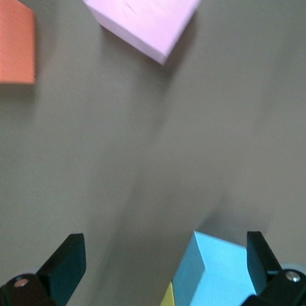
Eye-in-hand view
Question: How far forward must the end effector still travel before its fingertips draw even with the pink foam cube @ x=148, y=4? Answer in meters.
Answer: Looking down the gripper's axis, the fingertips are behind the pink foam cube @ x=148, y=4 by 0.038 meters.

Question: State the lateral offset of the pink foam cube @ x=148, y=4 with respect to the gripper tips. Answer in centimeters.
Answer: The side offset from the fingertips to the pink foam cube @ x=148, y=4 works out to 1.3 centimeters left.

